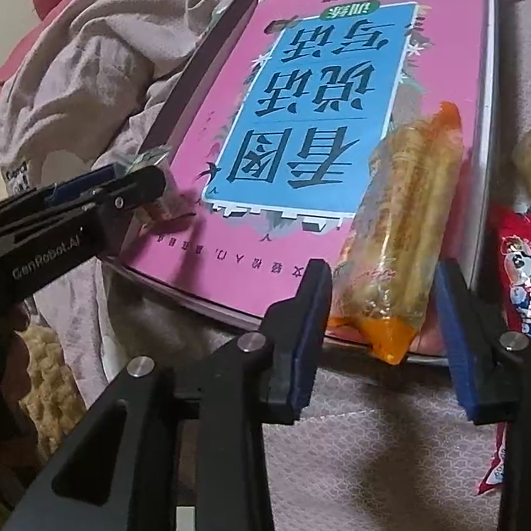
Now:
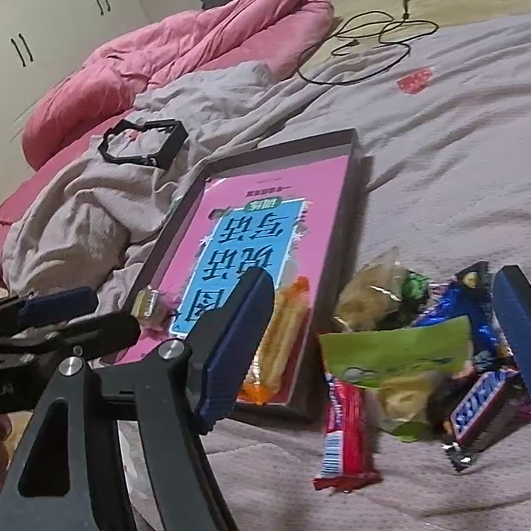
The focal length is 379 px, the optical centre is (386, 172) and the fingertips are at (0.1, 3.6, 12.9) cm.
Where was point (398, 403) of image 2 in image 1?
out of view
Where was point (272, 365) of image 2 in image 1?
[409, 273]
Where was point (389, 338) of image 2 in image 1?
out of view
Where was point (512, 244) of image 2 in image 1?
out of view
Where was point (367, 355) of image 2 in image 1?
out of view
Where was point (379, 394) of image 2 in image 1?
out of view
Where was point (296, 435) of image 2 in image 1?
[436, 396]
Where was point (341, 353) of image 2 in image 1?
out of view
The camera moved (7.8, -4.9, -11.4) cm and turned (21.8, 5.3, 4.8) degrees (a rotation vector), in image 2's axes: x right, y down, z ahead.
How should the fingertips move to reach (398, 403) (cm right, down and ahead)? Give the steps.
In image 1: out of view, so can't triangulate
Depth ≈ 18.1 cm
Right of the camera ≈ 0.7 cm
Down from the camera ≈ 12.8 cm
Offset = (right, down, depth) - fingertips = (0.7, 12.8, 18.1) - (0.1, 3.6, 12.9) = (0.6, 9.2, 5.2) cm
Between the fingers? no
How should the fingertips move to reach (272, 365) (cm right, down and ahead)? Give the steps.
In image 1: (409, 273)
Lens distortion: too large to triangulate
Depth ≈ 21.9 cm
Right of the camera ≈ -7.5 cm
Down from the camera ≈ 12.7 cm
Offset = (right, down, depth) - fingertips = (-7.5, 12.7, 21.9) - (0.1, 3.6, 12.9) = (-7.6, 9.1, 9.0) cm
Between the fingers? no
